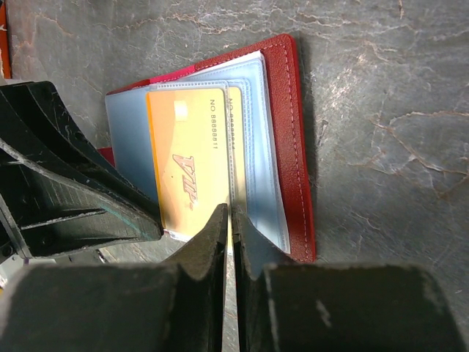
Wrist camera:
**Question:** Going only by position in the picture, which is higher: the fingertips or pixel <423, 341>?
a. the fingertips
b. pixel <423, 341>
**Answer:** a

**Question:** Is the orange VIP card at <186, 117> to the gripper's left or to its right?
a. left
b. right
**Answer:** a

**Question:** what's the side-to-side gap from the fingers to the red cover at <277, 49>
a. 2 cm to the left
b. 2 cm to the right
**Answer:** b

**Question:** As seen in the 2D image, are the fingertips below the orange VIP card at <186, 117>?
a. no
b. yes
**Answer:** b

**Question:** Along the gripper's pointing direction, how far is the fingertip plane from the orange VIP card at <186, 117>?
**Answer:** 4 cm

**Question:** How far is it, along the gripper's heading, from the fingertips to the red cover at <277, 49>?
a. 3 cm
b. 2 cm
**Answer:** a

